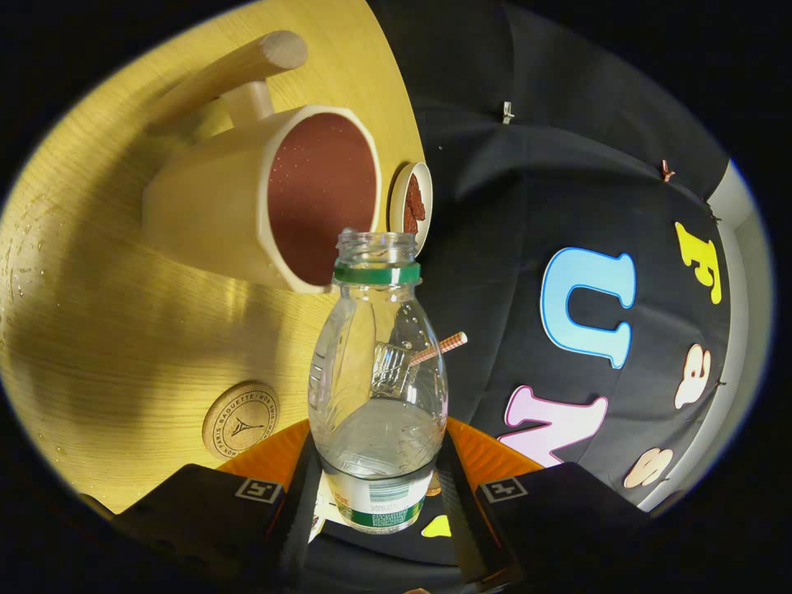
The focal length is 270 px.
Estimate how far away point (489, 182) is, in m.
0.71
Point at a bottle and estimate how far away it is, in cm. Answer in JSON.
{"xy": [377, 397], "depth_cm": 9.2}
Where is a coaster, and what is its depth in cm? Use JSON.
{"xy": [241, 417], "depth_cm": 24.2}
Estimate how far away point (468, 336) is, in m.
0.61
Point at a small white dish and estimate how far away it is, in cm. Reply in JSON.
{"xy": [417, 170], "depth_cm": 50.7}
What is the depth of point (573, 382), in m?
0.51
